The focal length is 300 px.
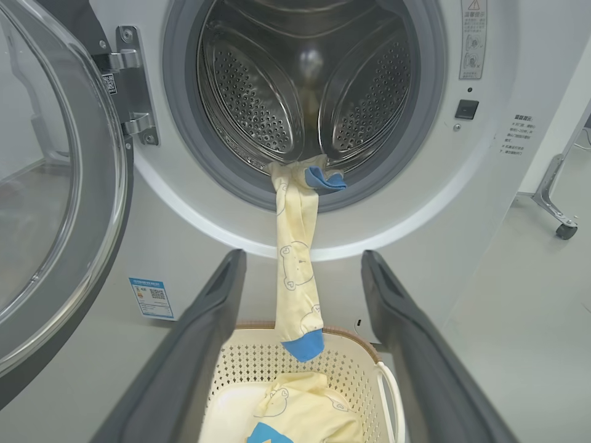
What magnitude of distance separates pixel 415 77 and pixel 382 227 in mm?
202

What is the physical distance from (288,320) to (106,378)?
0.355m

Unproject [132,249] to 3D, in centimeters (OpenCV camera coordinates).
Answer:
(-26.5, 4.6, 49.4)

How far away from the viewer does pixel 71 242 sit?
26.9cm

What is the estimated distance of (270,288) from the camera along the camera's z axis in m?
0.515

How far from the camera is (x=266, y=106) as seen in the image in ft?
1.298

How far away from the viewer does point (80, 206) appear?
0.918ft

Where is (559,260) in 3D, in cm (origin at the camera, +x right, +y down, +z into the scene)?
(77.6, 11.6, 86.3)

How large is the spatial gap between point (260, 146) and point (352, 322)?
0.349 metres

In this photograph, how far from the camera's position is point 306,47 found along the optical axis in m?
0.348

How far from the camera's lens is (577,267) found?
2.737 feet

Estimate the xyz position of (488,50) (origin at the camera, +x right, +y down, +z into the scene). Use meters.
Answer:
(0.201, -0.179, 0.303)

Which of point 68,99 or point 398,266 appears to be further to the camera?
point 398,266

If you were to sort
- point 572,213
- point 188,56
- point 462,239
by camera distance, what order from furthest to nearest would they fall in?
point 572,213, point 462,239, point 188,56

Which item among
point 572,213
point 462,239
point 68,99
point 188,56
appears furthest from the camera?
point 572,213

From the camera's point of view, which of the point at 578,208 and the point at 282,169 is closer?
the point at 282,169

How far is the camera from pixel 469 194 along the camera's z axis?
0.381 metres

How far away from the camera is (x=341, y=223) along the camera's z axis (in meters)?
0.447

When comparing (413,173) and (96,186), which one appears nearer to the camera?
(96,186)

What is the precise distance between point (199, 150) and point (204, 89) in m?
0.077

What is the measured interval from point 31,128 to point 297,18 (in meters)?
0.280

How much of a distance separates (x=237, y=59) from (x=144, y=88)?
0.116 meters

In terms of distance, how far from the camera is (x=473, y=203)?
1.273ft
